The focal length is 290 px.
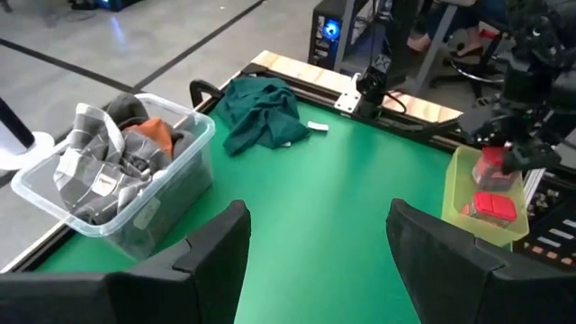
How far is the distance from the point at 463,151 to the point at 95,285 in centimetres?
69.6

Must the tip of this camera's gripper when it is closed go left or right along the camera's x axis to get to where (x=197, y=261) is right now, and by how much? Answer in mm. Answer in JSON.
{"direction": "left", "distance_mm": 30}

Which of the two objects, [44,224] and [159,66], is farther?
[159,66]

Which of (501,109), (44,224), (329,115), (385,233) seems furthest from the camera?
(44,224)

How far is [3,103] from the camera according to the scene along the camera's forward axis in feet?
4.853

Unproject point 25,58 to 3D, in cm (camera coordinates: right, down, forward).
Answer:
(-215.9, -86.8, 235.0)

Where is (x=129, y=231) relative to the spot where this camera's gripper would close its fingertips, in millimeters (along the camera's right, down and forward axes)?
(-244, 78, 308)

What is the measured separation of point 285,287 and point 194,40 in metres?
2.764

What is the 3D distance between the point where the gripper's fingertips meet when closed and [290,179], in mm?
515

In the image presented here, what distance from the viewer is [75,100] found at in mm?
2055

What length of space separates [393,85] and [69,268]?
2.367 feet

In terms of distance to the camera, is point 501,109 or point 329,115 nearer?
point 501,109

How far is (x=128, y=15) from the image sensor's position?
294.7 cm

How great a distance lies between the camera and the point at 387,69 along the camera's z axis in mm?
629

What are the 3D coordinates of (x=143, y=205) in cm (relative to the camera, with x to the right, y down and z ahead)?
(-21.5, 6.0, 42.3)

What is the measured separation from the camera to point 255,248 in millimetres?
518

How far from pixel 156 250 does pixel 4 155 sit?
1.883m

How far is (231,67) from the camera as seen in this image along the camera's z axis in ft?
8.058

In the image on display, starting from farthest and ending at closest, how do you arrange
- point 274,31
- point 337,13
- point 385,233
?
1. point 274,31
2. point 337,13
3. point 385,233

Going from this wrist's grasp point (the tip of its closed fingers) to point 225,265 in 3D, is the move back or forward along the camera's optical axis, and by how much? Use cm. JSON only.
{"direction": "back", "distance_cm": 3.3}

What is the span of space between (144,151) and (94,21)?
3237mm

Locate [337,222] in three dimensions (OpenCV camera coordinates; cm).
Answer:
(8.9, 11.2, 56.1)

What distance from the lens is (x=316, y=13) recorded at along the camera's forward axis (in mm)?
2187

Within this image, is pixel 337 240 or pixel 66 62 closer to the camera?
pixel 337 240

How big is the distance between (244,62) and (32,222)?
1.818 meters

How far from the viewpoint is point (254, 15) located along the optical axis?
10.283ft

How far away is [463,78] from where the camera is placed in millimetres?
2492
